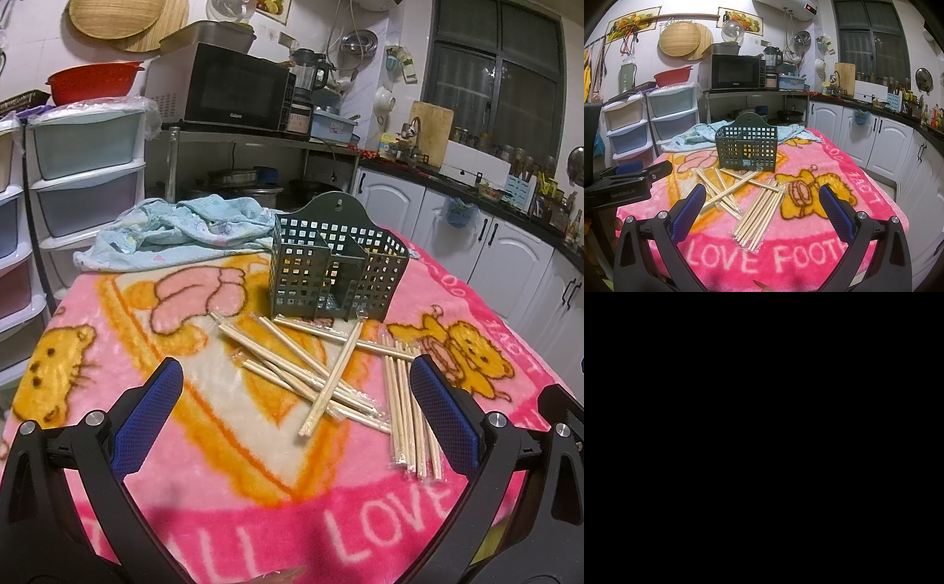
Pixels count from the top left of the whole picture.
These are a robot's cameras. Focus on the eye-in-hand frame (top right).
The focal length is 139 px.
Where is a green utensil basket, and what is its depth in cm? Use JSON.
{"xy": [747, 145], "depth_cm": 38.0}
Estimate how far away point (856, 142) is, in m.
1.198
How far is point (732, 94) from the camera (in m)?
0.893
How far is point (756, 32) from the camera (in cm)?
116.2
